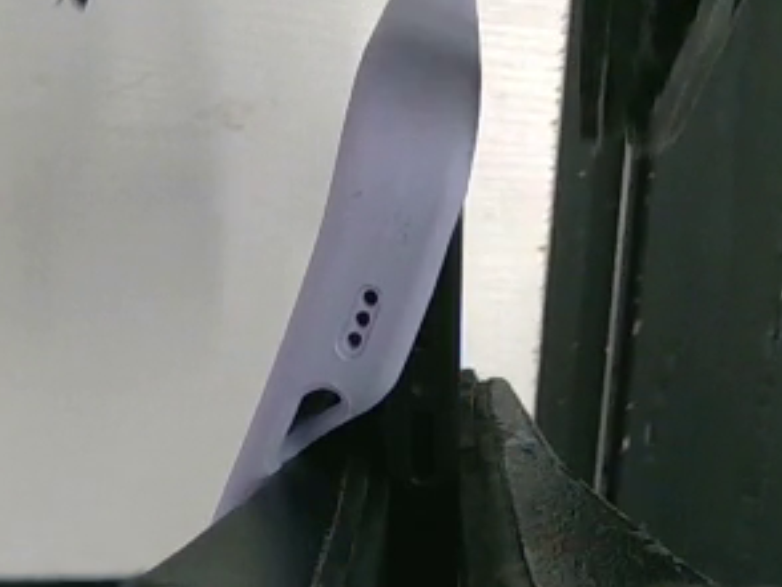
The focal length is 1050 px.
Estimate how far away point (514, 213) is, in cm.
36.7
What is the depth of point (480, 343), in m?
0.37
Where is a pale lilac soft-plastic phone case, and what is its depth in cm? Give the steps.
Pixel: (410, 131)
Edge pixels: (319, 227), (441, 265)
Size in the image = √((441 − 319)² + (265 − 227)²) = 128 px
Real size ≈ 1.3 cm
Distance from the camera = focal length × real size / size in the image = 1050 × 1.3 / 128 = 10.7 cm
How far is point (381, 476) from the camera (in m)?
0.11
